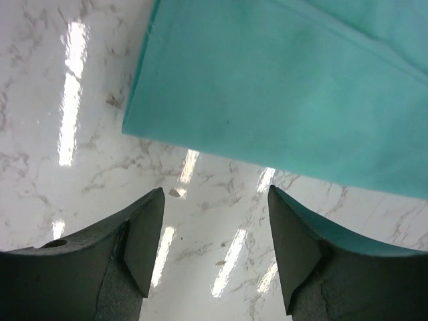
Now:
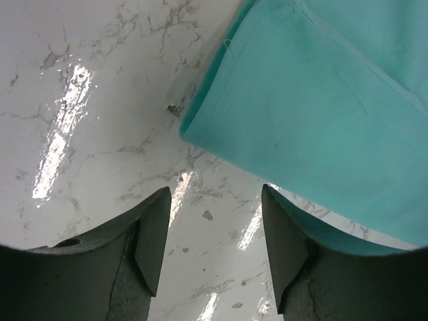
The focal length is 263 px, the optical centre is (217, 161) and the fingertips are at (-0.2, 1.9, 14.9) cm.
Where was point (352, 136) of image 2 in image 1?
[316, 98]
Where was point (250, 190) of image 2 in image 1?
[212, 166]
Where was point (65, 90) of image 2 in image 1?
out of view
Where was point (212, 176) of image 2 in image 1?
[170, 158]
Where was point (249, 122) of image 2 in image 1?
[195, 102]
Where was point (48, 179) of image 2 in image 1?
[12, 183]
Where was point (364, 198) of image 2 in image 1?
[337, 159]
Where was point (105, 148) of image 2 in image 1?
[56, 148]
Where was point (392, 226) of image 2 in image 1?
[369, 180]
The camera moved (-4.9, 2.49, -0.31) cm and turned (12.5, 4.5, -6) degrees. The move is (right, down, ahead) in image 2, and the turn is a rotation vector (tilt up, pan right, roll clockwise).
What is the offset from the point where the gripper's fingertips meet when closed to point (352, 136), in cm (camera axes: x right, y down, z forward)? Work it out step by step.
Match in image 1: (316, 98)
Lens distortion: small
With the camera's turn undone = (316, 98) rotated by (-12.5, -4.5, 6) degrees = (294, 166)
Shift in x = 294 - 352 = -58 px
Pixels from centre = 294 - 217 = 77 px
Depth = (focal length * move right - pixels from centre * move ahead) / shift = (263 * (-4.9) - 77 * (-0.31)) / (-58) = (-1288.7 - (-23.87)) / (-58) = -1264.83 / (-58) = 21.8 cm
Right of the camera: about 11.3 cm
Down from the camera: about -2.1 cm
Offset = (right, down, depth) - fingertips = (11.3, -2.1, 21.8) - (-0.2, 1.9, 14.9) = (11.5, -4.0, 6.9) cm
Is that point where the fingertips would close? no
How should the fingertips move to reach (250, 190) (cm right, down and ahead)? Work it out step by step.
Match in image 1: (212, 166)
Lens distortion: small
With the camera's turn undone = (212, 166) rotated by (-12.5, -4.5, 6) degrees = (187, 223)
Shift in x = 187 - 250 = -63 px
Pixels from centre = 187 - 217 = -30 px
Depth = (focal length * move right - pixels from centre * move ahead) / shift = (263 * (-4.9) - (-30) * (-0.31)) / (-63) = (-1288.7 - 9.3) / (-63) = -1298 / (-63) = 20.6 cm
Right of the camera = (x - centre x) * depth / focal length = (250 - 217) * 20.6 / 263 = 2.6 cm
Down from the camera = (y - centre y) * depth / focal length = (190 - 161) * 20.6 / 263 = 2.3 cm
Offset = (right, down, depth) - fingertips = (2.6, 2.3, 20.6) - (-0.2, 1.9, 14.9) = (2.8, 0.4, 5.7) cm
Is that point where the fingertips would close? no
